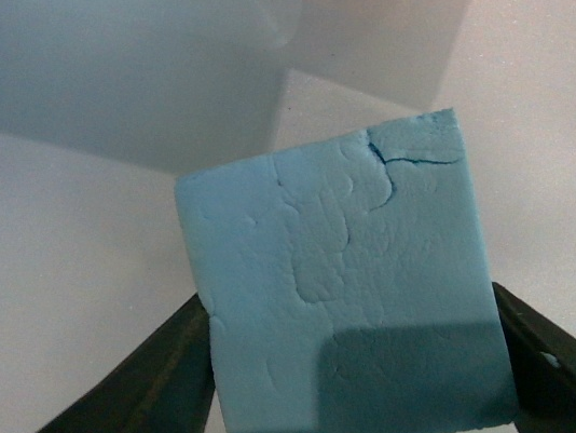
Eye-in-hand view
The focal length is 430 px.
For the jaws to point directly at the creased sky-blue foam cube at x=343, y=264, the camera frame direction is up.
